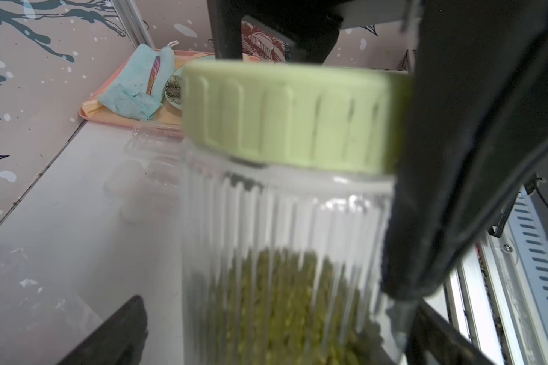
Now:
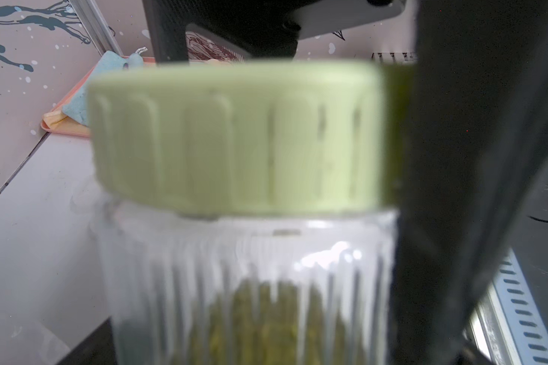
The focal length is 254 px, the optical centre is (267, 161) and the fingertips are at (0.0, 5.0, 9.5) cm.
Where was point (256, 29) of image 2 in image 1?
[302, 20]
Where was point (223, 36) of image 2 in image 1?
[272, 26]
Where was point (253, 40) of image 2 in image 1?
[298, 30]
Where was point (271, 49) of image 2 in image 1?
[314, 38]
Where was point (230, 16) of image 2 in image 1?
[279, 8]
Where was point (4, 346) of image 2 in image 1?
[50, 316]
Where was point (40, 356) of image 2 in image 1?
[79, 328]
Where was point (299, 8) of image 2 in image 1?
[342, 3]
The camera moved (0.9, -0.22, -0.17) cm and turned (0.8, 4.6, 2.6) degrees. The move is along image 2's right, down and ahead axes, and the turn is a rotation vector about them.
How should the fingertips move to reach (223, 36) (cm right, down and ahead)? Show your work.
Match in image 1: (272, 26)
Lens distortion: small
With the camera's turn undone = (272, 26) rotated by (-0.8, -4.6, -2.6) degrees = (246, 31)
Shift in x = 246 − 223 = 23 px
Pixels from centre = 246 − 267 = -21 px
Depth = (focal length × move right − pixels from centre × move ahead) / shift = (254 × 0.9 − (-21) × (-0.17)) / 23 = (228.6 − 3.57) / 23 = 225.03 / 23 = 9.8 cm
Right of the camera ≈ -1.7 cm
Down from the camera ≈ -4.5 cm
From the fingertips = (right, down, depth) − fingertips = (-1.7, -4.5, 9.8) − (0.0, 5.0, 9.5) = (-1.7, -9.5, 0.3) cm
Between the fingers? no
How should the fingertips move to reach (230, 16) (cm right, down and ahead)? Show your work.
Match in image 1: (279, 8)
Lens distortion: small
With the camera's turn undone = (279, 8) rotated by (-0.8, -4.6, -2.6) degrees = (252, 13)
Shift in x = 252 − 230 = 22 px
Pixels from centre = 252 − 267 = -15 px
Depth = (focal length × move right − pixels from centre × move ahead) / shift = (254 × 0.9 − (-15) × (-0.17)) / 22 = (228.6 − 2.55) / 22 = 226.05 / 22 = 10.3 cm
Right of the camera ≈ -1.5 cm
Down from the camera ≈ -5.5 cm
From the fingertips = (right, down, depth) − fingertips = (-1.5, -5.5, 10.3) − (0.0, 5.0, 9.5) = (-1.5, -10.5, 0.8) cm
Between the fingers? no
